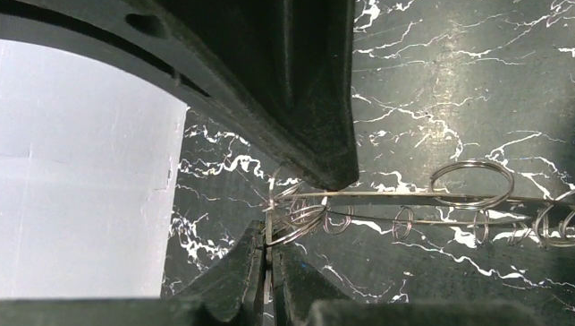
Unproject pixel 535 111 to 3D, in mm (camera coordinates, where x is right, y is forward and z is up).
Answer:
(189, 302, 39)

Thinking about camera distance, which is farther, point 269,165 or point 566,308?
point 269,165

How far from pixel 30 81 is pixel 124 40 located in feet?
1.958

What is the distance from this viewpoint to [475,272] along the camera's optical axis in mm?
315

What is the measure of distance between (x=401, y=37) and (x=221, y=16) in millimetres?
338

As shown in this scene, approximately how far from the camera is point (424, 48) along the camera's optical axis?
0.378 m

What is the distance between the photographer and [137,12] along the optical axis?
7.9cm

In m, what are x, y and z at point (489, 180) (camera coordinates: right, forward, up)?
(0.164, 0.319, -0.015)

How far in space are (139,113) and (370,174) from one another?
0.457 metres

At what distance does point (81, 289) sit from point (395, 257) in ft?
1.754

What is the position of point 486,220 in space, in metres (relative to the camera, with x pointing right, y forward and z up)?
(0.160, 0.314, -0.047)

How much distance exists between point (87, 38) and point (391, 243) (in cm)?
33.4

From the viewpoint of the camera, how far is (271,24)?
10.7 centimetres

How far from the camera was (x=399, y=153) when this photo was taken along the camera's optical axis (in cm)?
38.1

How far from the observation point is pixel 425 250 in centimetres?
34.8

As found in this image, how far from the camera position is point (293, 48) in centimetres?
10.9

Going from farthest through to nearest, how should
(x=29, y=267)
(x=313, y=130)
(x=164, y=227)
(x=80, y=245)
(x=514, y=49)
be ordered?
(x=164, y=227) > (x=80, y=245) > (x=29, y=267) > (x=514, y=49) > (x=313, y=130)

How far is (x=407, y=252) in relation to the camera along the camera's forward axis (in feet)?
1.181

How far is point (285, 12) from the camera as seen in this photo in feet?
0.343

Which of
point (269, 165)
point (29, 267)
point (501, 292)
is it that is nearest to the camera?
point (501, 292)

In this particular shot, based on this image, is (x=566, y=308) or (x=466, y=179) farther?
(x=466, y=179)

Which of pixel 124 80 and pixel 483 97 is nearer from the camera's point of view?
pixel 483 97

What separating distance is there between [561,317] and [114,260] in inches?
25.02
